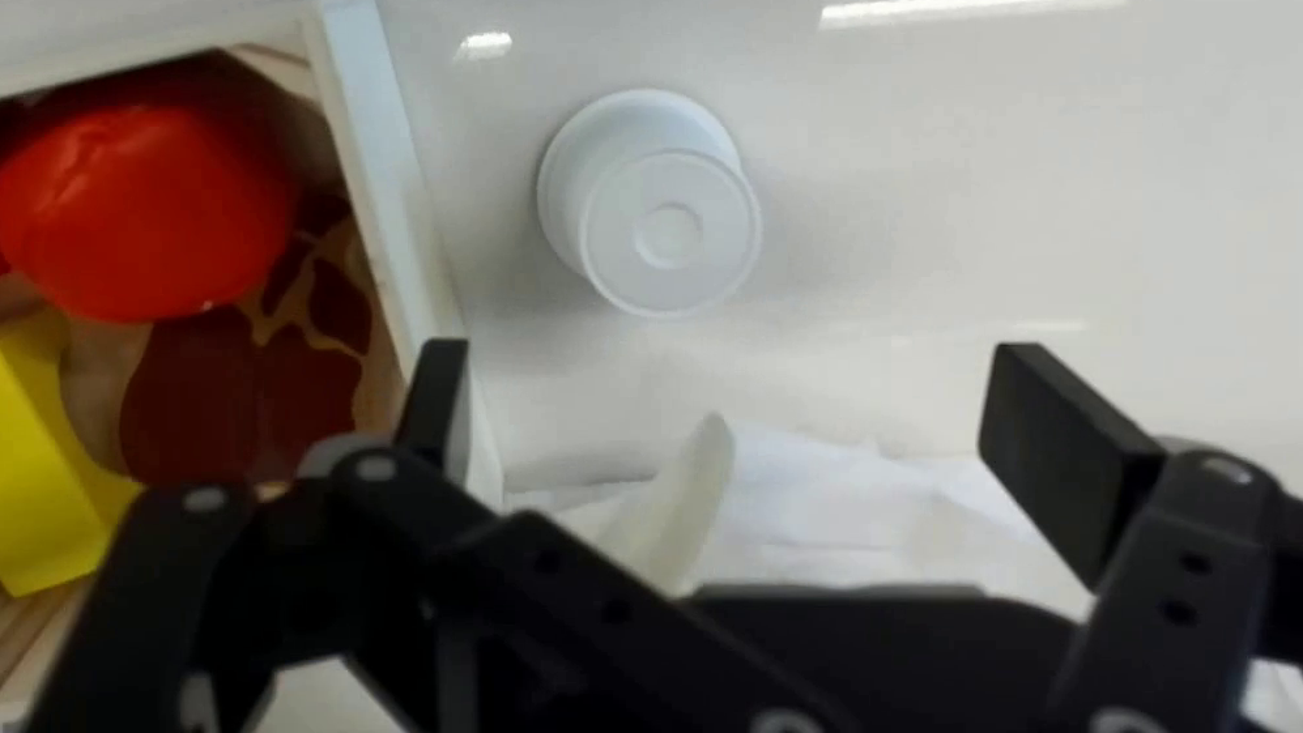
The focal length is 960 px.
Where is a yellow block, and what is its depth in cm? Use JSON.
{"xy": [39, 502], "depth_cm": 21.9}
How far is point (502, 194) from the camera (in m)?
0.24
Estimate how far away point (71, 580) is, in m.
0.23
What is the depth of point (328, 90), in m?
0.17
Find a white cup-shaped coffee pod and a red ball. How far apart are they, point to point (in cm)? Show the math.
White cup-shaped coffee pod: at (648, 214), depth: about 22.8 cm
Red ball: at (137, 188), depth: about 18.6 cm
Gap across the image: about 10.4 cm
Depth gap = 22.8 - 18.6 = 4.2 cm
Distance = sqrt(gap across the image^2 + depth gap^2) = sqrt(10.4^2 + 4.2^2) = 11.2 cm
